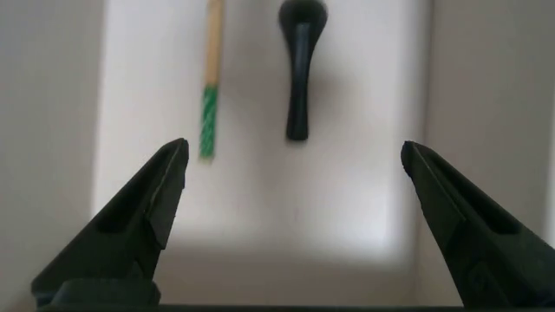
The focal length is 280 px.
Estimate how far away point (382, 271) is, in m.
0.272
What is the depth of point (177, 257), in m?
0.286
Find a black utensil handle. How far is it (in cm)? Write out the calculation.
Position in the image: (297, 121)
Opposite edges: (297, 140), (300, 24)
Size in pixels = √((300 - 297)² + (140 - 24)²) = 116 px
True size ≈ 10.8 cm
Distance from the camera = focal length · true size / size in pixels = 280 · 10.8 / 116 = 26.1 cm
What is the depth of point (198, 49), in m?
0.286
